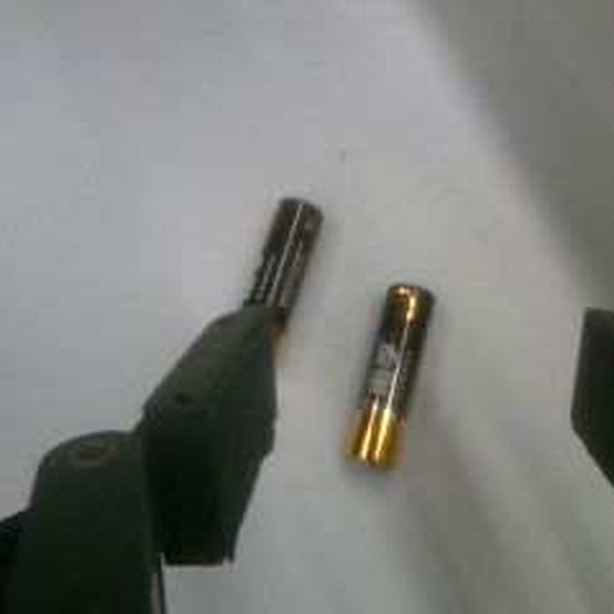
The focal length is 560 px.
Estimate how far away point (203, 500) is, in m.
0.07
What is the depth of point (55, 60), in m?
0.18
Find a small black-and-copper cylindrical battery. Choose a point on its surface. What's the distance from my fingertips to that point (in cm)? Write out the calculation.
Where the fingertips would meet: pixel (419, 339), depth ≈ 11.2 cm
Small black-and-copper cylindrical battery: pixel (377, 433), depth ≈ 14.2 cm
Forward = object depth - fingertip depth = 14.2 - 11.2 = 3.0 cm
Right of the fingertips ≈ -0.8 cm
Down from the fingertips ≈ 2.6 cm
Straight-line distance = sqrt(forward^2 + right^2 + down^2) = sqrt(3.0^2 + (-0.8)^2 + 2.6^2) = 4.0 cm
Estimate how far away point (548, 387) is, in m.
0.16
